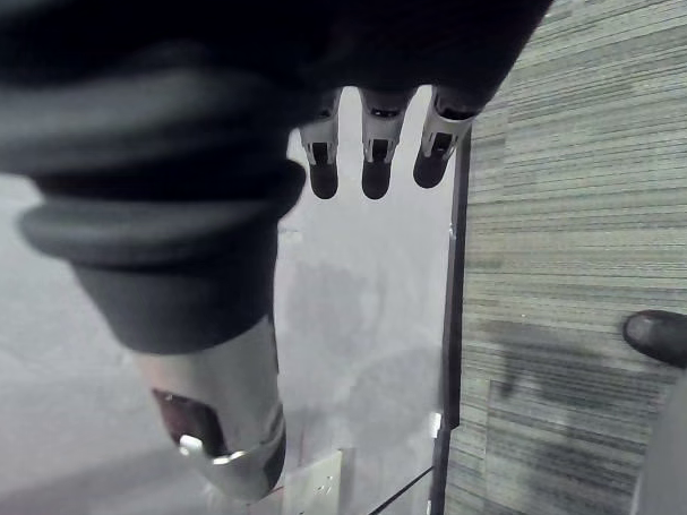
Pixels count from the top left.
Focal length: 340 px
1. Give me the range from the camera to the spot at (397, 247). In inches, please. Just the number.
19.6
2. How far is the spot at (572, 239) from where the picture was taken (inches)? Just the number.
22.3
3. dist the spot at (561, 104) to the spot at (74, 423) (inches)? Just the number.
30.5
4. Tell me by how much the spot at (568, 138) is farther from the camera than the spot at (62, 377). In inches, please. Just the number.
15.6
